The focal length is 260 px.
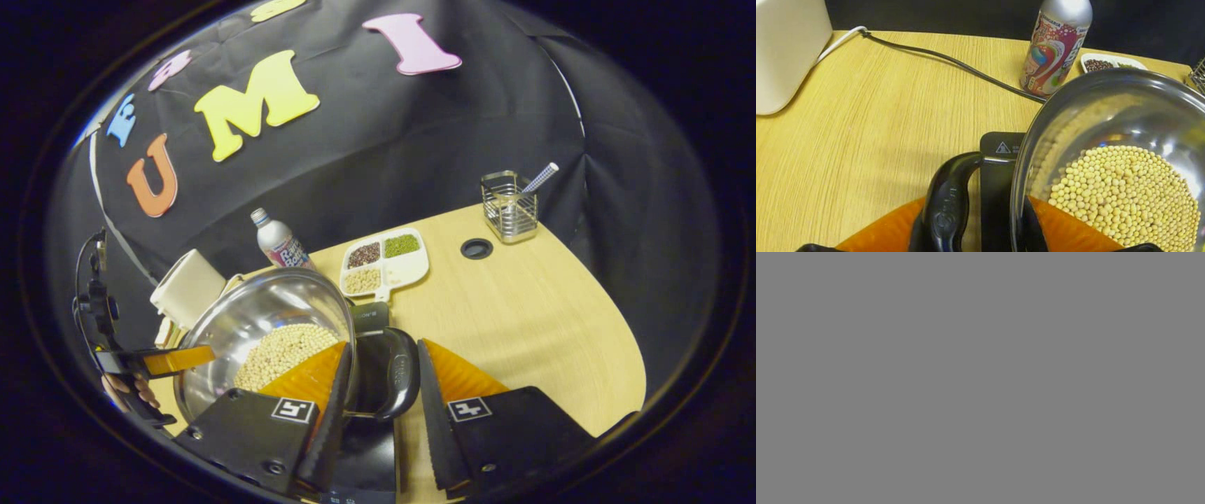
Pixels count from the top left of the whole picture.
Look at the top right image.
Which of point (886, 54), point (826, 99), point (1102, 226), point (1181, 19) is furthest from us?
point (1181, 19)

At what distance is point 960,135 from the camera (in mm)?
276

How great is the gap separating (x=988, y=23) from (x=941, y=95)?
0.282 m

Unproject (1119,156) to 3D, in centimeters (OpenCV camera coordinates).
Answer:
(12.8, 3.6, 20.8)

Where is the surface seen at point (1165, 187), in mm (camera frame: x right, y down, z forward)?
(174, 74, 188)

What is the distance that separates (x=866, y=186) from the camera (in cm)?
22.5

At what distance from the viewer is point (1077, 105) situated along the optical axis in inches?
7.24

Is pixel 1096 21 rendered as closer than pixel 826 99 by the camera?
No

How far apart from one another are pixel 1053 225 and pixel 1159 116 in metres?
0.179

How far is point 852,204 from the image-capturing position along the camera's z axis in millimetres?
211

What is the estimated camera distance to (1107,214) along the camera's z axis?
0.173 m

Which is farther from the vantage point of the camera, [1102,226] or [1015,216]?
[1102,226]

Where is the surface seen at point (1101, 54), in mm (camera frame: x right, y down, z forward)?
(206, -132, 379)

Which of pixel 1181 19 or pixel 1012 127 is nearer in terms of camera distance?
pixel 1012 127

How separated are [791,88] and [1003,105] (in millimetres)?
282

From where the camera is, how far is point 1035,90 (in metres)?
0.316

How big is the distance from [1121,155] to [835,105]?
0.326 metres

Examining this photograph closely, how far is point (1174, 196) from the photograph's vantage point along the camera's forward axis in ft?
0.596

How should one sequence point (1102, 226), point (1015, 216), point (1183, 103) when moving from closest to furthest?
point (1015, 216) < point (1102, 226) < point (1183, 103)

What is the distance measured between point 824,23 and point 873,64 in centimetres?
12.7

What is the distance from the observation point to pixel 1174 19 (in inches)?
17.47

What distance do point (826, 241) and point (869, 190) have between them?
76mm

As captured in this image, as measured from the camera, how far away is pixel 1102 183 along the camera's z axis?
190 millimetres
